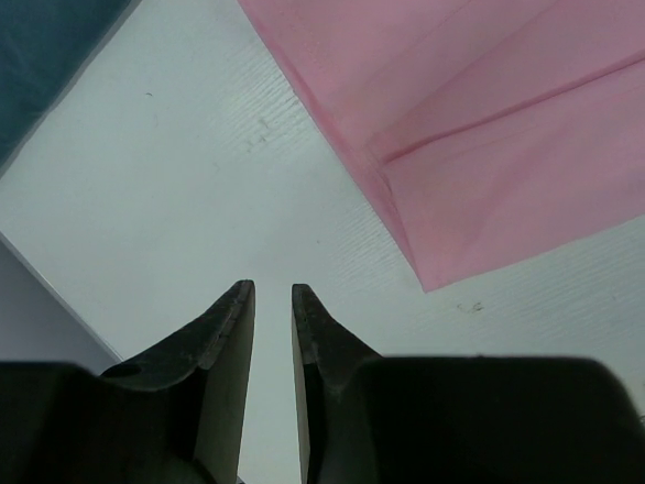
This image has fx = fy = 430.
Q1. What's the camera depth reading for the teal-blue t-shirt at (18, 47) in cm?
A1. 26.9

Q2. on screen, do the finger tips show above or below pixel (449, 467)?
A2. above

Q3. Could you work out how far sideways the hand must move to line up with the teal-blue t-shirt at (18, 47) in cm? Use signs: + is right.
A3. -16.7

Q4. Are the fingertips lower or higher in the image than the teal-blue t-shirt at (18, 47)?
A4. lower

